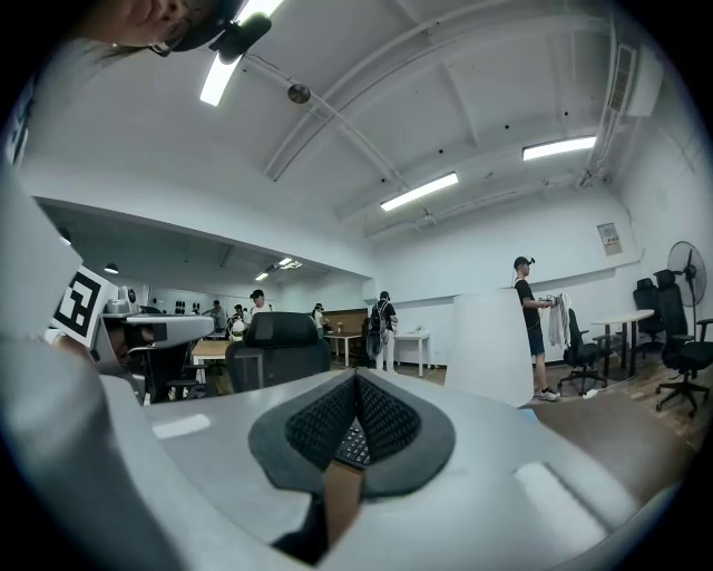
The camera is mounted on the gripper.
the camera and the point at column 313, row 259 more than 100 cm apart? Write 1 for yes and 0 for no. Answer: 1
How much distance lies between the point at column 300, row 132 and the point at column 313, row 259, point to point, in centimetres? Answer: The direct distance between the point at column 300, row 132 and the point at column 313, row 259 works out to 200.6 cm.
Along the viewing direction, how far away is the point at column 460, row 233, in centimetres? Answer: Along the camera's viewing axis, the point at column 460, row 233 is 310.3 cm out.
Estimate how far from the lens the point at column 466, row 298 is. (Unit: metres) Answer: From the viewpoint of this photo, the point at column 466, row 298 is 0.238 m away.
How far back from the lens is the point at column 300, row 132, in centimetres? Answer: The camera sees the point at column 300, row 132 at a depth of 178.7 cm.
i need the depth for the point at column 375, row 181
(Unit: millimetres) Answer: The camera is separated from the point at column 375, row 181 by 2772 mm.
